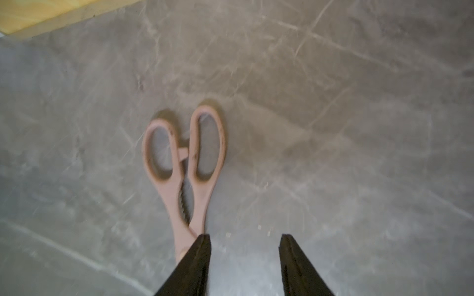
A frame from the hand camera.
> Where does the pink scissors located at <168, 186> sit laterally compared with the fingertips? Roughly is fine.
Left: 7cm.
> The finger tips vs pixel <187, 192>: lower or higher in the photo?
Lower.
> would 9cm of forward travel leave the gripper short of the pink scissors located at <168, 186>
No.
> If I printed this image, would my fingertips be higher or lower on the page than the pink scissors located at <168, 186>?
Lower.
